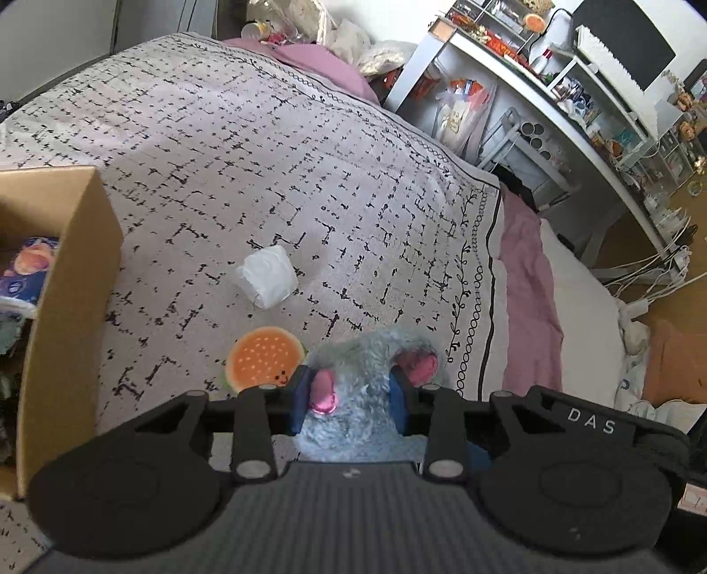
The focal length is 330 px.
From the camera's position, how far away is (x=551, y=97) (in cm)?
54.0

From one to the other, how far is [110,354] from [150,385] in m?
0.038

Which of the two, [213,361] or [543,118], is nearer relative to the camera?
[213,361]

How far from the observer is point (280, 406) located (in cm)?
9.6

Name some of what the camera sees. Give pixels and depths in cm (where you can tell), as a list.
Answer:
- grey plush toy (367,375): 13.5 cm
- small burger cushion (265,359): 20.5 cm
- cardboard box (66,283)
- bed cover (265,155): 34.8 cm

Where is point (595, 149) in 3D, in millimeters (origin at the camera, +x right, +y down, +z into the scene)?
(503, -300, 486)

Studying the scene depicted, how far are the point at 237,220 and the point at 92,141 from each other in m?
0.228

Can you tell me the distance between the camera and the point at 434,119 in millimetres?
867

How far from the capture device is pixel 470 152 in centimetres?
83.9

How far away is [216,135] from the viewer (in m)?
0.338

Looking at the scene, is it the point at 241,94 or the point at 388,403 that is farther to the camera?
the point at 241,94

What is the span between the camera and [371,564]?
1.45 inches

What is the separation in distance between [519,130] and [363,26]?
0.565 metres

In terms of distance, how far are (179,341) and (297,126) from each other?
0.333 metres

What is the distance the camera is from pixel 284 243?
0.291 meters

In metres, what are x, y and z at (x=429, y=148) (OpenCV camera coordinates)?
(0.136, -0.252, 0.514)

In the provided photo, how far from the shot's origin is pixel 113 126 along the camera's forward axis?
0.283m
